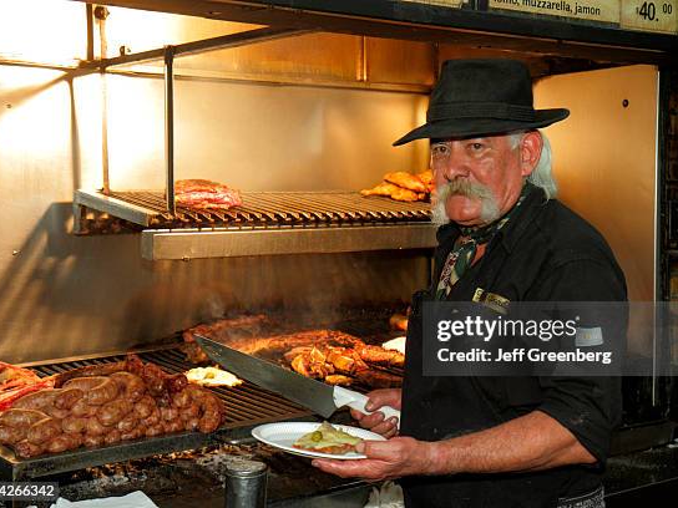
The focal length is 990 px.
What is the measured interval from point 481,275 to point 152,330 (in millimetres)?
2675

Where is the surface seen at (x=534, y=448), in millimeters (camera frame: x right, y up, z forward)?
(536, -536, 2699)

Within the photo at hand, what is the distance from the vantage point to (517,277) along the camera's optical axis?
9.74ft

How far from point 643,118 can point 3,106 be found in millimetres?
3129

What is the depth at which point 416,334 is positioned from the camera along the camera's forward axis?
131 inches

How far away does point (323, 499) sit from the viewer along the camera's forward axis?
3.66m

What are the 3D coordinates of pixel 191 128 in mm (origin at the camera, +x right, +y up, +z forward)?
(-806, 683, 5388)

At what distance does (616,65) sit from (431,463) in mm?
3023

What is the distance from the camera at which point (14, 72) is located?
4798mm

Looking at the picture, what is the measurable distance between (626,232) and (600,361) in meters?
2.38

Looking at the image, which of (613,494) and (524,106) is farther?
(613,494)

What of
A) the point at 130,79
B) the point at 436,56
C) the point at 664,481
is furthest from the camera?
the point at 436,56

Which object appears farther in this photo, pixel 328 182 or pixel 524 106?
pixel 328 182

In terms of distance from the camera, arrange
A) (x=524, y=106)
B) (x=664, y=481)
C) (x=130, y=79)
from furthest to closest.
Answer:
(x=130, y=79)
(x=664, y=481)
(x=524, y=106)

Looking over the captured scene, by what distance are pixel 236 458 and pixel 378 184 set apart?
260 cm

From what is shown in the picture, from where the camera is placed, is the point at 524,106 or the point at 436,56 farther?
the point at 436,56

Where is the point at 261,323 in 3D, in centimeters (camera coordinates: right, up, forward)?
(-43, -39, 550)

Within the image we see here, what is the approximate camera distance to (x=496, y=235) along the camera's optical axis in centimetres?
308

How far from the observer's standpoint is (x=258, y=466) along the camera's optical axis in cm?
317

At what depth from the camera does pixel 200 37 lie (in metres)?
5.38

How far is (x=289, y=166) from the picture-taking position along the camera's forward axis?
5802 mm

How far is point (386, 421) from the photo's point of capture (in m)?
3.47

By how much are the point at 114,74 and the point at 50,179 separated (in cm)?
64
